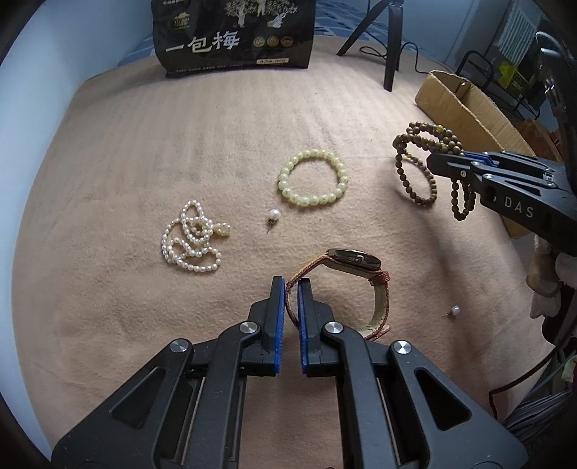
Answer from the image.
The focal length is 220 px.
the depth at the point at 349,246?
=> 16.4 centimeters
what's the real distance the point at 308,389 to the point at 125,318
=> 14.6 centimeters
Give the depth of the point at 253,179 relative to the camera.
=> 18.3 centimeters
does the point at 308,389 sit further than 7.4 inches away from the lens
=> No
